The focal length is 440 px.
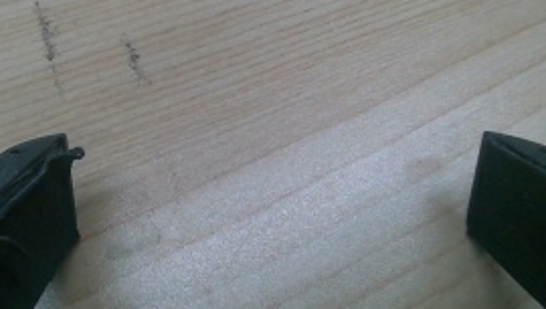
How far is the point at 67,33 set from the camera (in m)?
0.12

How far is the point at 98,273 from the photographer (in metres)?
0.09

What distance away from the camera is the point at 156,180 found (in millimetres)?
103

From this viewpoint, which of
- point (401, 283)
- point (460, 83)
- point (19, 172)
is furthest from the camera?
point (460, 83)

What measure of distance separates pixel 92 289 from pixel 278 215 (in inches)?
1.73

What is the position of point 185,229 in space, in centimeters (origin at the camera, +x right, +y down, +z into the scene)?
(-2.0, 1.7, 9.9)

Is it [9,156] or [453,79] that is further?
[453,79]

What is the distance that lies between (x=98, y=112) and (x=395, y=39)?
84 mm

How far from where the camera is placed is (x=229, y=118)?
0.368 feet

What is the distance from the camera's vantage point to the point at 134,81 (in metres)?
0.11

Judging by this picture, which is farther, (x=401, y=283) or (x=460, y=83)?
(x=460, y=83)

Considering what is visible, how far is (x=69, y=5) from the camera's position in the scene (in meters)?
0.12

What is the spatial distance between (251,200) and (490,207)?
4.8cm

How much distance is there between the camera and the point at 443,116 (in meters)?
0.12

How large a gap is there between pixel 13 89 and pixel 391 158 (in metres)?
0.10

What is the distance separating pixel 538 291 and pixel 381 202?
0.117 ft

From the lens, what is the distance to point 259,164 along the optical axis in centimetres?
10.8

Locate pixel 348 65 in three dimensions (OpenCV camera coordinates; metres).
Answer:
(0.020, -0.024, 0.122)

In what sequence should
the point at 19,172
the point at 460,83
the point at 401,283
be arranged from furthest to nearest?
1. the point at 460,83
2. the point at 401,283
3. the point at 19,172

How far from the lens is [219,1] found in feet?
0.42

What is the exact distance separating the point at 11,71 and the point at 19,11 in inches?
0.86

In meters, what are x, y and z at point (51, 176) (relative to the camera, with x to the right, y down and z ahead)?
(-0.039, 0.004, 0.074)

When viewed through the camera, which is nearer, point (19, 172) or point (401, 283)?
point (19, 172)
